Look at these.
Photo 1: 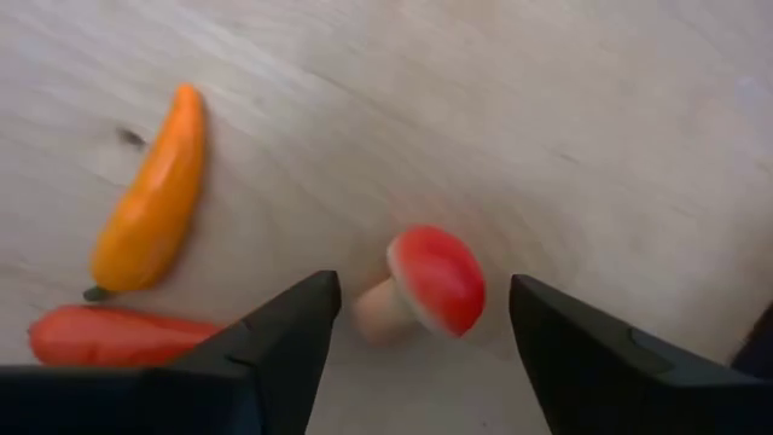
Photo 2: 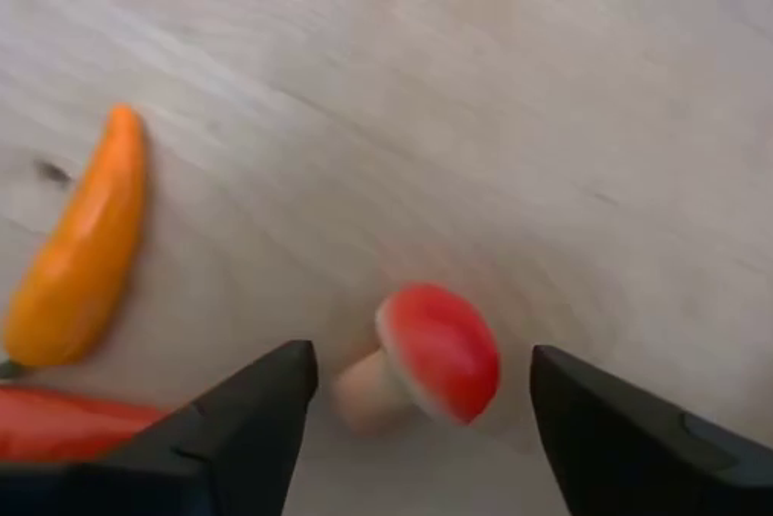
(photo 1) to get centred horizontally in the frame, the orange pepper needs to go right.
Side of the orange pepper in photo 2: left.
